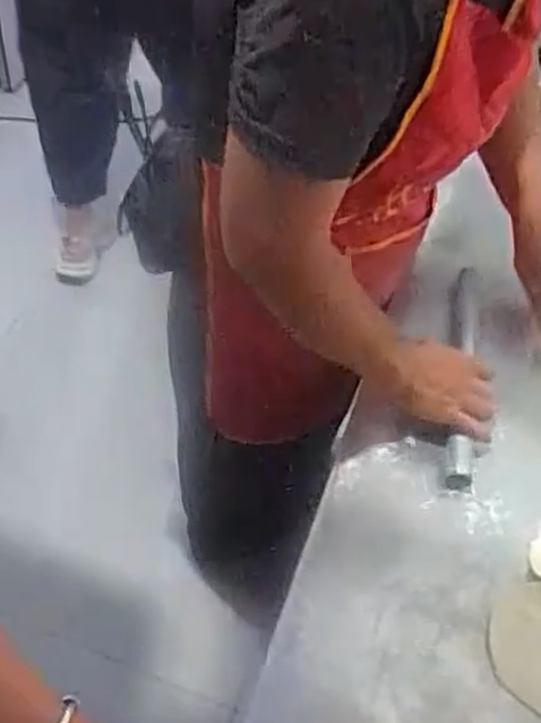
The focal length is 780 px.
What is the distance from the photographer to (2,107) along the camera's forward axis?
84.03 inches

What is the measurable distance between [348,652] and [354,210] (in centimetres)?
42.7

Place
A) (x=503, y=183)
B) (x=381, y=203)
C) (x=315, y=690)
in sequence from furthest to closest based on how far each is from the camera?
(x=503, y=183) → (x=381, y=203) → (x=315, y=690)

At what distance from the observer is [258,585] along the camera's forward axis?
1.403 m

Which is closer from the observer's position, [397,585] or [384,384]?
[397,585]

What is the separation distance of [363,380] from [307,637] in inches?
10.42

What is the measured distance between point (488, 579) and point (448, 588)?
1.61 inches

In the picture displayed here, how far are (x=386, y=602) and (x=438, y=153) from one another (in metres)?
0.414

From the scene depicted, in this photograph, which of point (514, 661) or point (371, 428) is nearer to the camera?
point (514, 661)

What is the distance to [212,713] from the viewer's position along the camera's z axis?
131.5 centimetres

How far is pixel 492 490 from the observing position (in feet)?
2.671

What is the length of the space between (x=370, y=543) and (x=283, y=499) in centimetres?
62.8

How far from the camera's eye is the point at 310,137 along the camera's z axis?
0.685 metres

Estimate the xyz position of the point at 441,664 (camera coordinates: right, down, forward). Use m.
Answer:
(0.155, 0.277, 0.698)

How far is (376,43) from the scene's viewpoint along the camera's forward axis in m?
0.616

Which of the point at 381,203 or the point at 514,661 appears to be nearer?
the point at 514,661

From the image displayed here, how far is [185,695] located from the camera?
1348 millimetres

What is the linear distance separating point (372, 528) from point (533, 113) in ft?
1.528

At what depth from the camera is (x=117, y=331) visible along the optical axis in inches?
76.38

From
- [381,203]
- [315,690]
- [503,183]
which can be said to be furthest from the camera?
[503,183]

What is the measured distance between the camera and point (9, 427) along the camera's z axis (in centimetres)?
190.8

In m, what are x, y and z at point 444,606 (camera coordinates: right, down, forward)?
(0.162, 0.232, 0.727)

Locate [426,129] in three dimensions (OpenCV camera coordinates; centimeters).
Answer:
(13.2, -19.6, 70.1)
